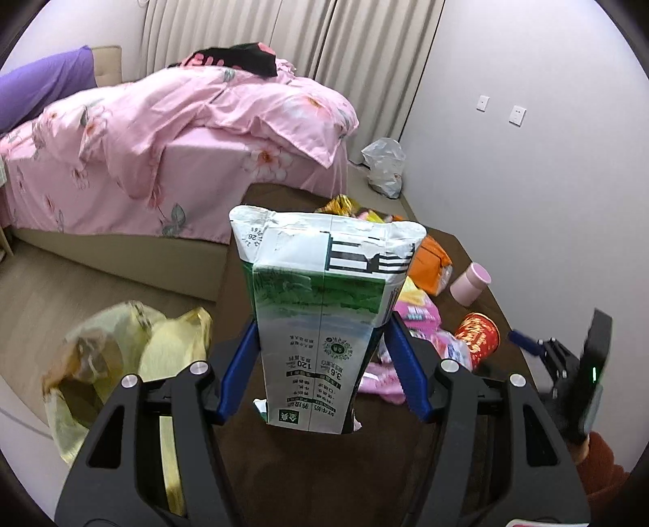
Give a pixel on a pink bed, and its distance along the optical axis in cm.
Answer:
(174,145), 44.0 cm

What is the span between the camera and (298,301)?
9.8 cm

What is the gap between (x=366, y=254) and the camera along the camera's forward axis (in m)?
0.09

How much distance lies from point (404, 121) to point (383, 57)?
2.093ft

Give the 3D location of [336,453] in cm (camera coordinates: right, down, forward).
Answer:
(1.4, 17.7, 17.5)

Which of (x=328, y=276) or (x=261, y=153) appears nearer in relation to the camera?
(x=328, y=276)

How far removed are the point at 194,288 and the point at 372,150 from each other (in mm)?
1609

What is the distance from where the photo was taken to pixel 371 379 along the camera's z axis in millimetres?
227

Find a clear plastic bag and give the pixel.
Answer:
(383, 166)

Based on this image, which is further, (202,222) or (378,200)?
(378,200)

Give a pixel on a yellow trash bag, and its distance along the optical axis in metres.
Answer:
[122,365], 0.192 metres

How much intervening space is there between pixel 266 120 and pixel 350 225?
0.44 m

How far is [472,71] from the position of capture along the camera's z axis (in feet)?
3.10

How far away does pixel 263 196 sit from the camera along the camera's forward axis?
431 millimetres

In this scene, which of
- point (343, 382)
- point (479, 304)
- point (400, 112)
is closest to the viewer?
point (343, 382)

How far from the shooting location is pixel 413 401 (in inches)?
2.83

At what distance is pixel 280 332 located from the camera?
10.5 centimetres

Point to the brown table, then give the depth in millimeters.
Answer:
(292, 466), 156 millimeters

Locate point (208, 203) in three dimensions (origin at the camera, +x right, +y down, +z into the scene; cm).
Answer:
(-26.6, -13.1, 53.6)

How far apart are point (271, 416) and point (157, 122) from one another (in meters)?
0.59

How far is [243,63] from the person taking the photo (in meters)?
0.57
